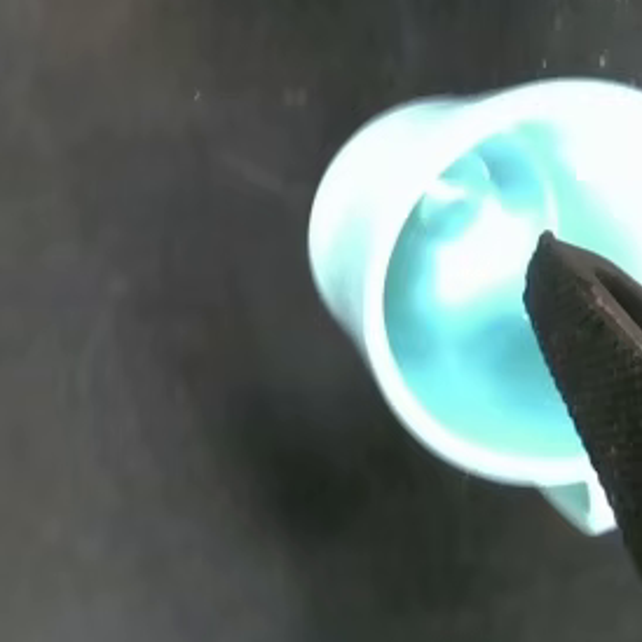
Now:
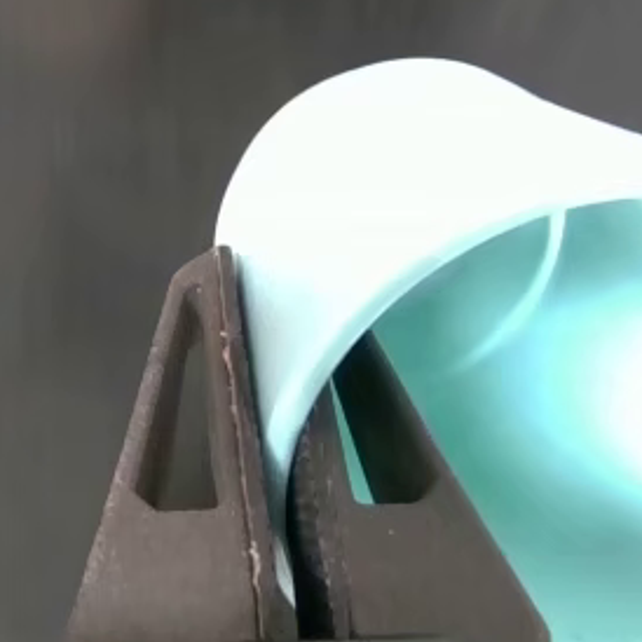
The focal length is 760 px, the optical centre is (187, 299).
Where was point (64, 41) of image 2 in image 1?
out of view
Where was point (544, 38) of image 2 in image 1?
out of view
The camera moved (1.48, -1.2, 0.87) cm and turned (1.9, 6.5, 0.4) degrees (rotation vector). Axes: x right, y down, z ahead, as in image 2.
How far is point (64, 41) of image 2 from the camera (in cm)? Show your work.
In image 1: out of view, so can't triangulate
Depth ≈ 20.9 cm
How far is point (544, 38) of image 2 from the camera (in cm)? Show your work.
In image 1: out of view, so can't triangulate
Depth ≈ 23.1 cm
